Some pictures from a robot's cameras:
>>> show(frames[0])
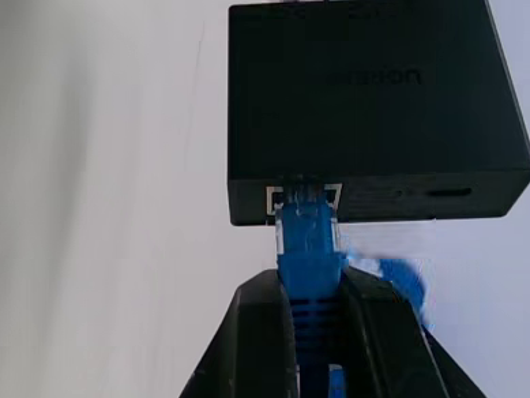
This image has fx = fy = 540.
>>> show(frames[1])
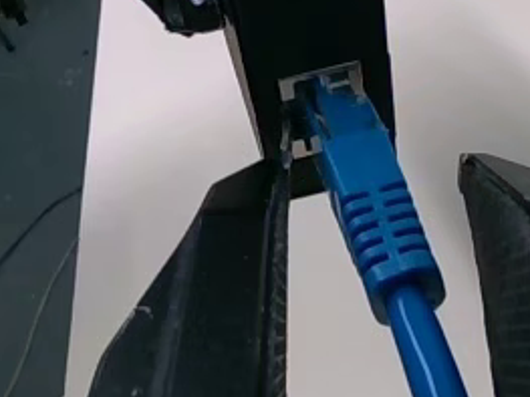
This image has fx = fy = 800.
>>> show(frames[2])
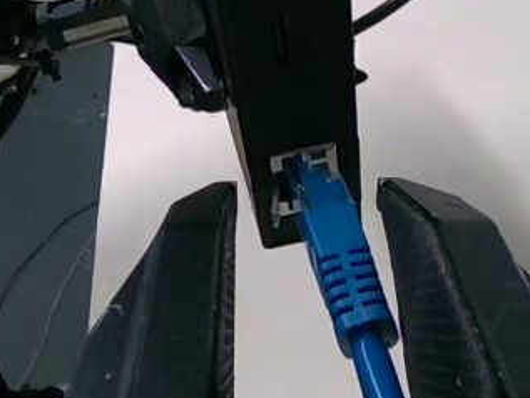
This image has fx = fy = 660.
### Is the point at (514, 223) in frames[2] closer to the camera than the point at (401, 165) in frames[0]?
no

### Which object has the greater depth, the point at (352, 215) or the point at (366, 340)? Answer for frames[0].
point at (352, 215)

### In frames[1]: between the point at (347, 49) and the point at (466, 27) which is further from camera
point at (466, 27)

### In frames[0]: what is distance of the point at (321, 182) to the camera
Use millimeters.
95

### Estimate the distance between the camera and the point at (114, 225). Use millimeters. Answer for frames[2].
431

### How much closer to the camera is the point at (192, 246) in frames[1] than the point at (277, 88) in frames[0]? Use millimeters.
26

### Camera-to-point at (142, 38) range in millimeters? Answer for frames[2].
148

